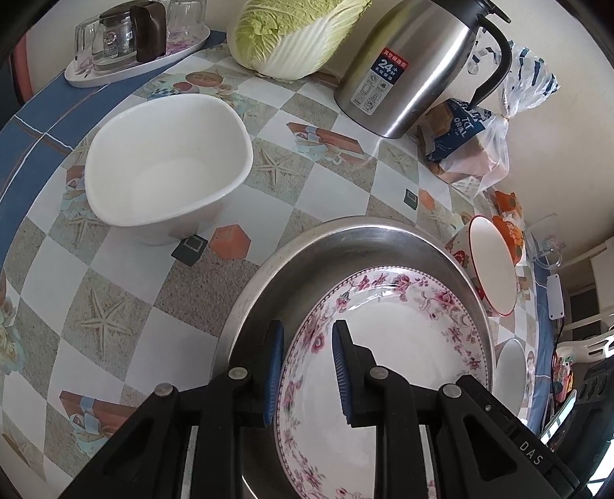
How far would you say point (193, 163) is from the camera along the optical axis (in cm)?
18.6

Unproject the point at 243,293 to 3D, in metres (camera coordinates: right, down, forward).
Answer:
(-0.029, 0.020, 0.109)

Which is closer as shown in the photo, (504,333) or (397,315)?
(397,315)

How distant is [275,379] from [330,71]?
44.7 centimetres

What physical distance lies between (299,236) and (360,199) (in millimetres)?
126

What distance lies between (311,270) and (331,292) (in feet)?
0.05

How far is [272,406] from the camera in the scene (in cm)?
6.8

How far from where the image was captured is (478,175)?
271 millimetres

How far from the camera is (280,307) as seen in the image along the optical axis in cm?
12.0

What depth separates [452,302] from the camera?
167 millimetres

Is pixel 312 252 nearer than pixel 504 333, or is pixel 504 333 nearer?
pixel 312 252

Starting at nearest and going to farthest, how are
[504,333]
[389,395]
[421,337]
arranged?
[389,395]
[421,337]
[504,333]

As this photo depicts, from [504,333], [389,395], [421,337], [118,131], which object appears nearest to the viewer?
[389,395]

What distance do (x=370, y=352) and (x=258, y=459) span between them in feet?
0.24

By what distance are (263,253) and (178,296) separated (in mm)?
71

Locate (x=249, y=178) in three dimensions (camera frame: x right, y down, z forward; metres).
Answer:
(-0.050, -0.062, 0.202)

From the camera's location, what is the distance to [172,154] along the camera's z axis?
0.17 metres

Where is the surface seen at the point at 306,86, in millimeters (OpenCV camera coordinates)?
(-1, -238, 296)

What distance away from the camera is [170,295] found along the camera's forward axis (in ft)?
0.48

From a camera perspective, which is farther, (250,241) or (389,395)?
(250,241)

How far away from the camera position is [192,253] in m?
0.16

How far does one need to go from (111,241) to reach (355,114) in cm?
31.3

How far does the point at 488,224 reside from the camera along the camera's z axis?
225 mm
